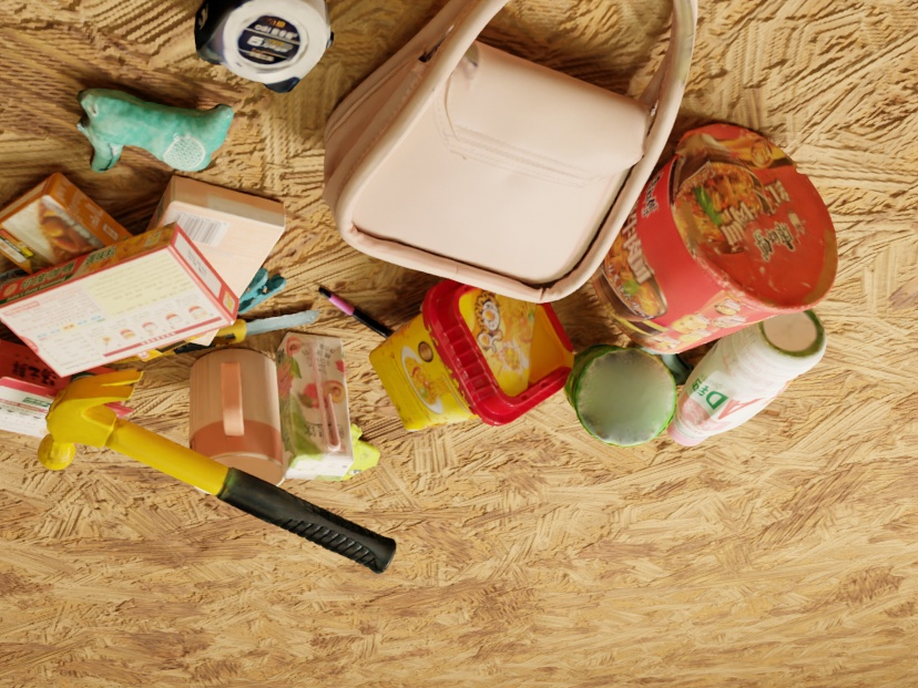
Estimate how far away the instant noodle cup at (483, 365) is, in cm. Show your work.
Edge pixels: (369, 356), (574, 355)
Physical span across the line of sight ≈ 16.1 cm
Span in the image = √((574 − 369)² + (356 − 355)²) = 205 px
Focal length ≈ 1020 px
Depth = focal length × physical span / span in the image = 1020 × 16.1 / 205 = 80.1 cm
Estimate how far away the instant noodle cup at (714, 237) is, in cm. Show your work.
Edge pixels: (596, 271), (836, 271)
Physical span across the line of sight ≈ 16.5 cm
Span in the image = 836 − 596 = 240 px
Depth = focal length × physical span / span in the image = 1020 × 16.5 / 240 = 70.1 cm
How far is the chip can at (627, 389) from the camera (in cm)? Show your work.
Edge pixels: (565, 393), (677, 393)
Physical span across the line of sight ≈ 8.9 cm
Span in the image = 677 − 565 = 112 px
Depth = focal length × physical span / span in the image = 1020 × 8.9 / 112 = 81.1 cm
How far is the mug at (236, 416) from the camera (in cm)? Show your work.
Edge pixels: (236, 347), (237, 469)
Physical span across the line of sight ≈ 10.4 cm
Span in the image = √((237 − 236)² + (469 − 347)²) = 122 px
Depth = focal length × physical span / span in the image = 1020 × 10.4 / 122 = 87.0 cm
